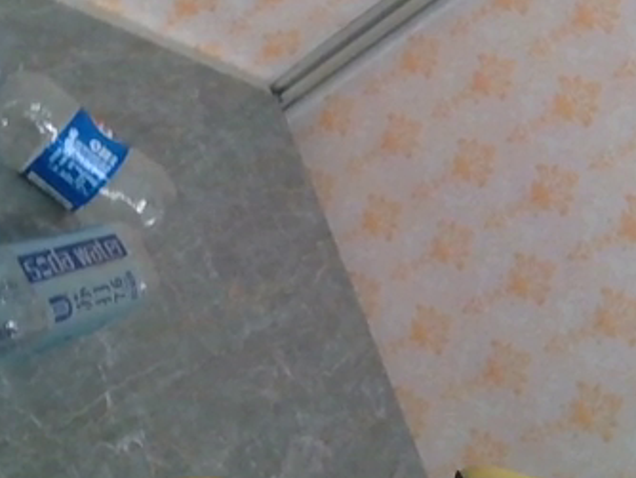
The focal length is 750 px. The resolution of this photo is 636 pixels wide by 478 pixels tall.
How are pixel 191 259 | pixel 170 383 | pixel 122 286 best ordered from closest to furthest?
pixel 122 286 < pixel 170 383 < pixel 191 259

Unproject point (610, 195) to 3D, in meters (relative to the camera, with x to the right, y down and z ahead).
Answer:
(0.286, -0.043, 0.722)

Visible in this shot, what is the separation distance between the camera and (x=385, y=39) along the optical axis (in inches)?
33.90

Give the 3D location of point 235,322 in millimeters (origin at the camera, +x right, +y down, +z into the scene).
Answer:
(-65, 67, 601)

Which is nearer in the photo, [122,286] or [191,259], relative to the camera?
[122,286]

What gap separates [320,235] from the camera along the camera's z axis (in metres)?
0.79

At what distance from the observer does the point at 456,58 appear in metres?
0.82

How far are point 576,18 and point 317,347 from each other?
1.397ft

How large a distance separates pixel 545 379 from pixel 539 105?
0.920 ft

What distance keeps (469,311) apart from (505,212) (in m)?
0.11

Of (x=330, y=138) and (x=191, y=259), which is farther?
(x=330, y=138)

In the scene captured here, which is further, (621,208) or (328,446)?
(621,208)

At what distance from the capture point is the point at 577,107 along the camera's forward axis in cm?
74.7

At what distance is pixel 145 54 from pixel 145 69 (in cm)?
2.0

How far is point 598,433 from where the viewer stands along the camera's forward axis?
2.319 feet

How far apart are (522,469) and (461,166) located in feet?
1.05

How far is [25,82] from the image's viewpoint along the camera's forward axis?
469 millimetres

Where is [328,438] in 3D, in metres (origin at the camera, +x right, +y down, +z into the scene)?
(0.009, 0.167, 0.625)

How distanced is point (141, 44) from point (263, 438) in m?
0.38

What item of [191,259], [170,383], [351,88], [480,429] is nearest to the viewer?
[170,383]

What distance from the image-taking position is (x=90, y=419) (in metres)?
0.45

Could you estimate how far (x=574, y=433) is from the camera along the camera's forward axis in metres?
0.72

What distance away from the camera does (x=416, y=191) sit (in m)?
0.84
